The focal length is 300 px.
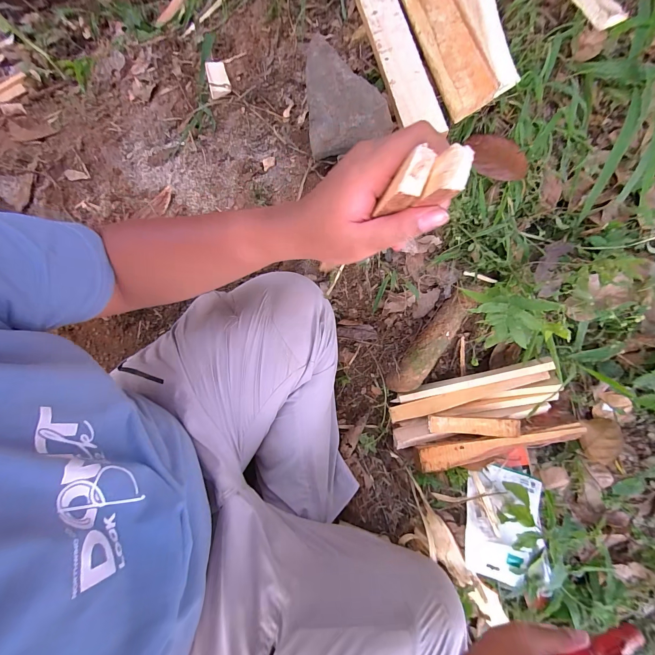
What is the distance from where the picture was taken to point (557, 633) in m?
0.330

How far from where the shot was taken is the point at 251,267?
31.5cm

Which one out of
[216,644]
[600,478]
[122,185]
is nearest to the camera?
[216,644]

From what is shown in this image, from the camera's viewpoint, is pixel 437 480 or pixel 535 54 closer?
pixel 535 54

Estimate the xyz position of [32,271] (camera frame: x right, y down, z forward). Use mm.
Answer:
(-257, -49, 264)

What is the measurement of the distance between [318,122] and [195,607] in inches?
25.01

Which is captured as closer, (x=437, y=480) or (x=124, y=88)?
(x=437, y=480)

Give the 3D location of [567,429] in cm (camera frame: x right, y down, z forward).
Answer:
(45.0, 19.2, 57.1)

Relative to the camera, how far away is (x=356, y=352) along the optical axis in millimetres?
574

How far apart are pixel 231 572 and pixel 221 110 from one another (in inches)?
28.67

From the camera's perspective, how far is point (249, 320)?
42.6cm

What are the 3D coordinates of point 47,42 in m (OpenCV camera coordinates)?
(-0.980, -0.997, 1.062)

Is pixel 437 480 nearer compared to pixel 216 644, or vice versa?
pixel 216 644

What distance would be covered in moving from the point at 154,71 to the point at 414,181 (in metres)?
0.752

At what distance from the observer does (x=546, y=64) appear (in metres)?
0.405

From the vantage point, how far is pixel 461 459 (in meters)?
0.561

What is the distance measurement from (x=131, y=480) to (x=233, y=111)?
1.996 ft

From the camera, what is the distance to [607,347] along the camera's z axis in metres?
0.512

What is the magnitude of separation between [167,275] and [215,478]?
260mm

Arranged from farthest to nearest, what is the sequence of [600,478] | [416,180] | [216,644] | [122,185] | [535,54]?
[600,478] > [122,185] > [535,54] > [216,644] > [416,180]

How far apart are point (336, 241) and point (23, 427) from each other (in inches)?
10.24

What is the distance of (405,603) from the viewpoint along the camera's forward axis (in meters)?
0.397

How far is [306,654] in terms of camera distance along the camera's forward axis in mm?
339
